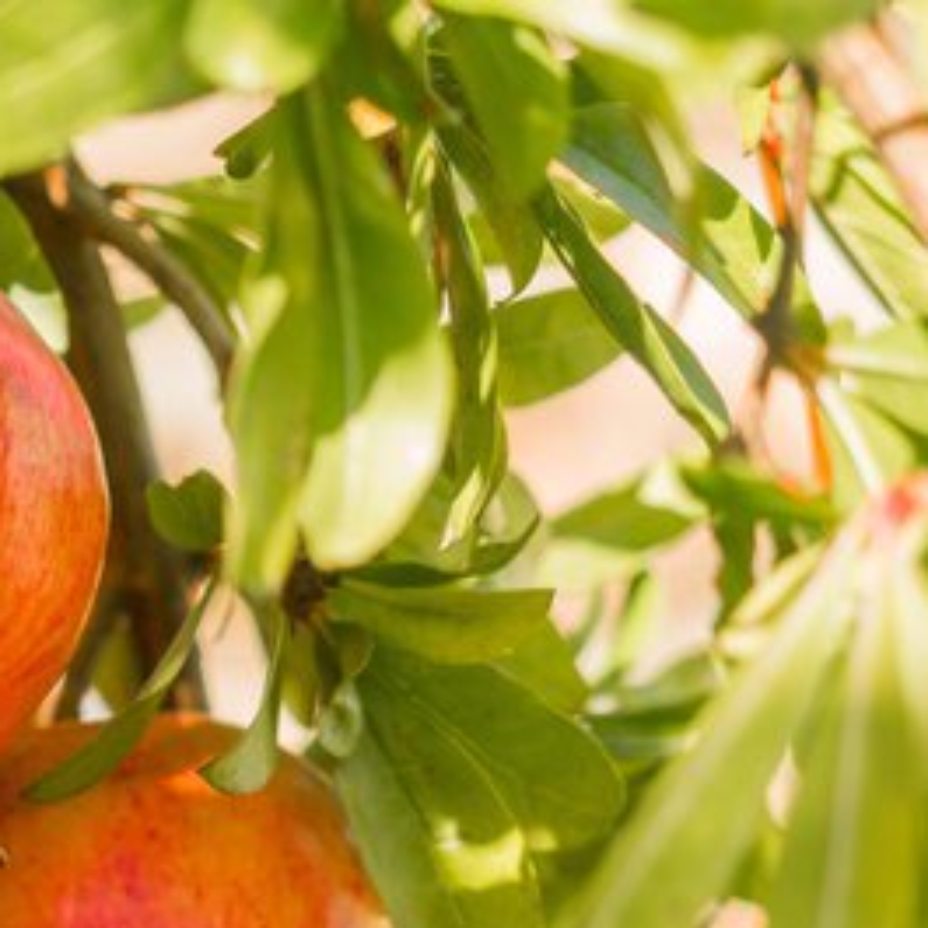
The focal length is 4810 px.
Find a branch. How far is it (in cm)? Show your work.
Pixel: (117, 428)
Opposite edges: (54, 169), (180, 709)
Apparent span = sqrt((180 - 54)**2 + (709 - 169)**2) = 555 px
True span ~ 7.8 cm
Depth = focal length * true span / apparent span = 4810 * 7.8 / 555 = 67.6 cm
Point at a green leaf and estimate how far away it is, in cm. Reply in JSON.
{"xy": [646, 898], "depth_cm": 50.2}
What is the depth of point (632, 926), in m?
0.502
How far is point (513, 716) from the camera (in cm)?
62.8
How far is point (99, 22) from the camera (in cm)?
53.2
